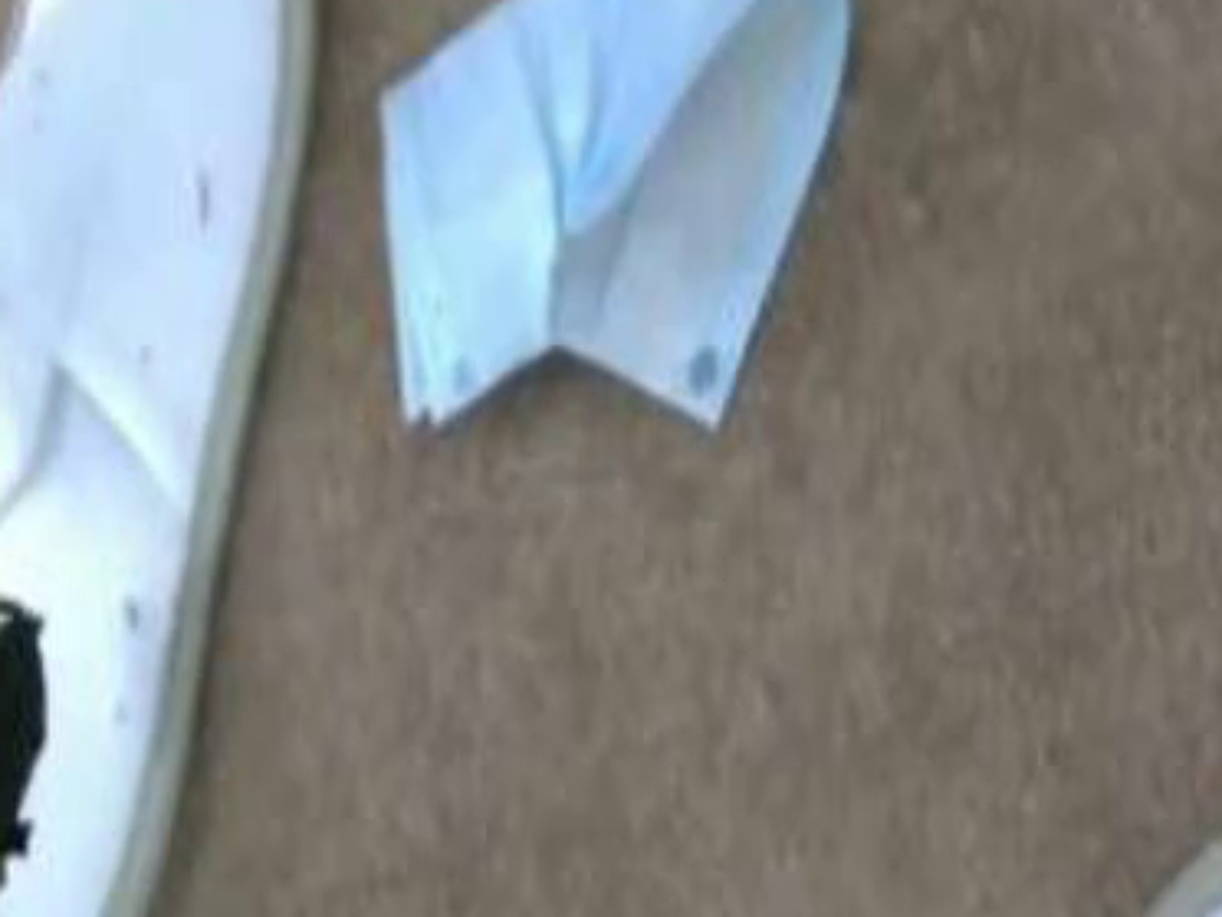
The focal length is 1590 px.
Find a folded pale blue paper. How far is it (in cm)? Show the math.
Location: (615, 162)
Edges: (381, 173), (812, 178)
Size in pixels = √((812 − 381)² + (178 − 173)²) = 431 px
Real size ≈ 10.8 cm
Distance from the camera = focal length × real size / size in pixels = 1590 × 10.8 / 431 = 39.8 cm
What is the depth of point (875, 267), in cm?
35.1
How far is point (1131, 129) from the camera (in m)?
0.332
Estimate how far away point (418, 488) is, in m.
0.391
